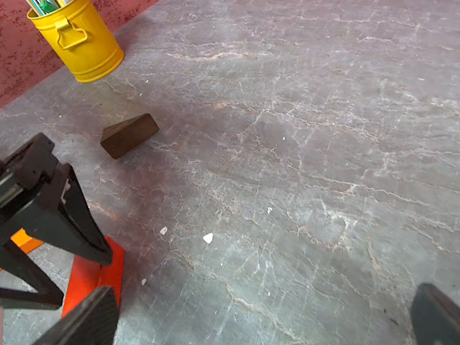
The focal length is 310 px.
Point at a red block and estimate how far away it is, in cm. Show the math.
Pixel: (89, 275)
Edge pixels: (70, 275), (121, 280)
Size in pixels = sqrt((121 - 70)^2 + (280 - 275)^2) = 51 px
Real size: about 4.0 cm
Distance = focal length * real size / size in pixels = 310 * 4.0 / 51 = 24.3 cm
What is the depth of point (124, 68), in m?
0.525
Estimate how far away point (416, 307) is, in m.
0.093
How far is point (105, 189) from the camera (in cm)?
35.0
